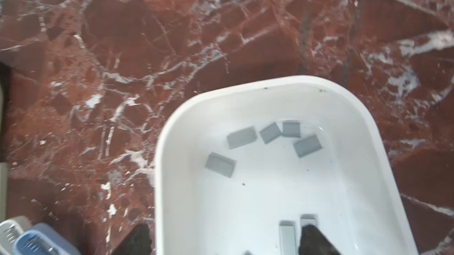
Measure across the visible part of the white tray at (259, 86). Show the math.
Real span ≈ 16.7 cm
Opposite edges: (154, 191), (398, 191)
Apparent span = 398 - 154 = 244 px
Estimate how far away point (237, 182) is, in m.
0.227
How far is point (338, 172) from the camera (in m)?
0.210
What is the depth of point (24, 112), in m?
0.307
